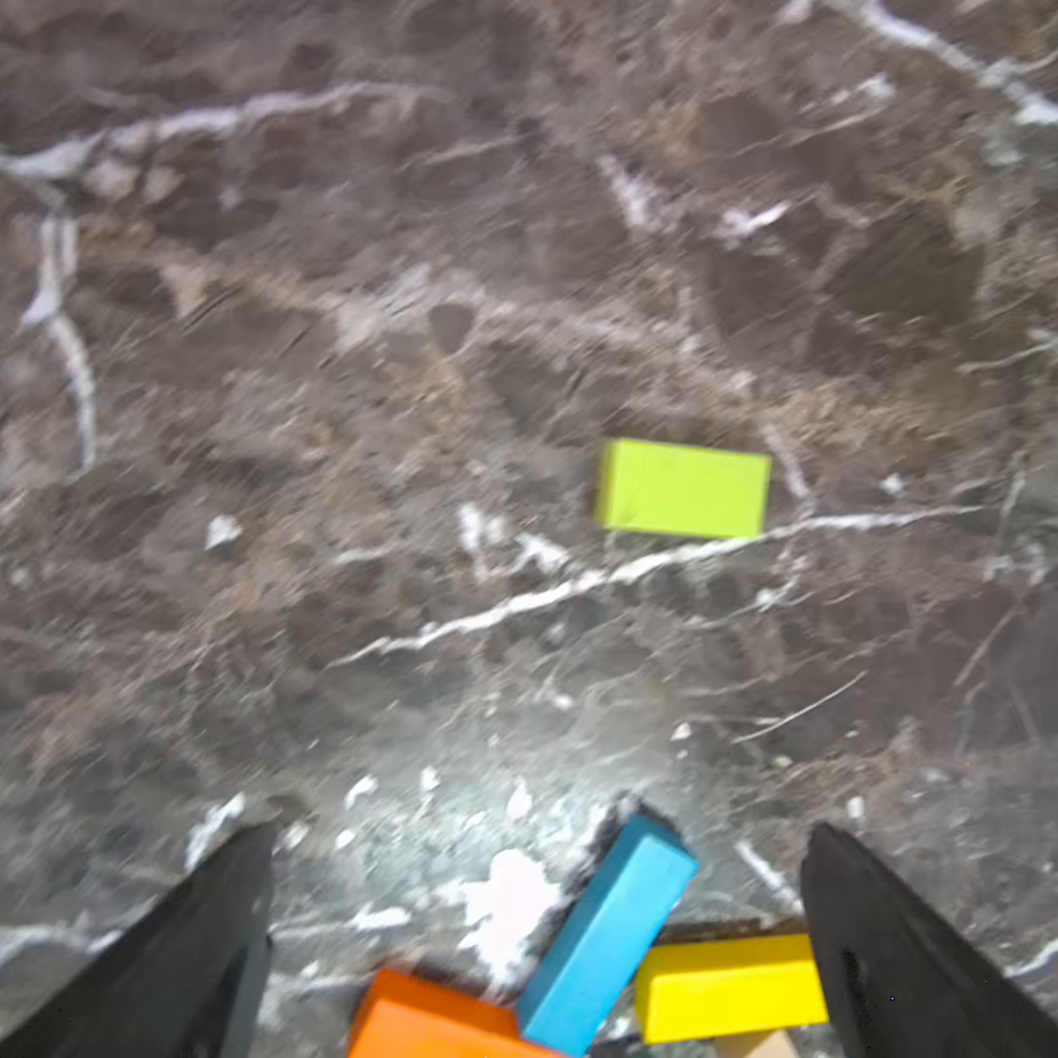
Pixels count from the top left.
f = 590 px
The longest visible dimension of the lime-green block at pixel (686, 490) is 6.4 centimeters.
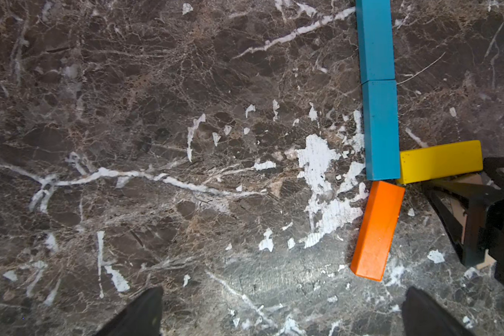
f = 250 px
The longest visible dimension of the orange block at pixel (387, 194) is 9.0 centimeters.
